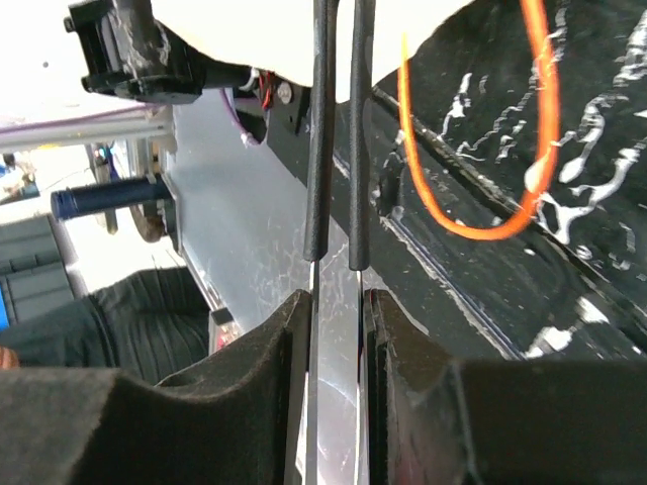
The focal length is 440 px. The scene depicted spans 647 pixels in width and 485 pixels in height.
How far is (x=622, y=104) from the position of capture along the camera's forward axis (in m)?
0.181

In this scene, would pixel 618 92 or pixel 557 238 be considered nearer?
pixel 618 92

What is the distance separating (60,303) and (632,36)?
268.7cm

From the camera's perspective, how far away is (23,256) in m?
2.430

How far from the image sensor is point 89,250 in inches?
99.11

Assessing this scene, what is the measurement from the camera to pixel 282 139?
1.474 feet

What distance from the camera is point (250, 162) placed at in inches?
20.77

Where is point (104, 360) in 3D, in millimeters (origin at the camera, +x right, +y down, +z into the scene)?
(-544, 295, 1138)

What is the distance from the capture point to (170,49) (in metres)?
0.353

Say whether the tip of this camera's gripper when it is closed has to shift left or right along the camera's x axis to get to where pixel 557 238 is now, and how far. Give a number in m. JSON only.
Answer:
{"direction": "right", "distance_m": 0.119}

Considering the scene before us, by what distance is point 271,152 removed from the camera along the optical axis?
0.476 m

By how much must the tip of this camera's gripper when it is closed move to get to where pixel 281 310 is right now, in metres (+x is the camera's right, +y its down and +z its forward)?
(-0.016, 0.000, -0.030)

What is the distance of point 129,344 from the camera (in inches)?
46.14

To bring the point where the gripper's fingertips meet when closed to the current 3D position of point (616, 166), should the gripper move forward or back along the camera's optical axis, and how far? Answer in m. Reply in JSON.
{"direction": "forward", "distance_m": 0.040}

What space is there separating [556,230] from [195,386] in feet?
0.695

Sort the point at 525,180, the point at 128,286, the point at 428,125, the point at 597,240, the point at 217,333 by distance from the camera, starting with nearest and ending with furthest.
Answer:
the point at 597,240, the point at 525,180, the point at 428,125, the point at 217,333, the point at 128,286

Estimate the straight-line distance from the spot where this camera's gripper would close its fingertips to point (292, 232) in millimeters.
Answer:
337

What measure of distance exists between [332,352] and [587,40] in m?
0.371

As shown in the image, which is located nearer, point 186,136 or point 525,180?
point 525,180

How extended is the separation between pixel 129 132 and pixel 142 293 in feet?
2.229

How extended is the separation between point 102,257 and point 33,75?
2335 mm

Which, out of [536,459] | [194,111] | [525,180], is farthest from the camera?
[194,111]

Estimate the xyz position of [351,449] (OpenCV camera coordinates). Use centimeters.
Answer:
(3.2, 23.4, 49.0)

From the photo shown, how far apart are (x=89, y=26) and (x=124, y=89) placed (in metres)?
0.050

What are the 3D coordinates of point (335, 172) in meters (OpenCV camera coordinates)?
(0.011, -0.060, 0.375)

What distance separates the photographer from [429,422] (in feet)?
0.156

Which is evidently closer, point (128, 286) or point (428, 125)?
point (428, 125)
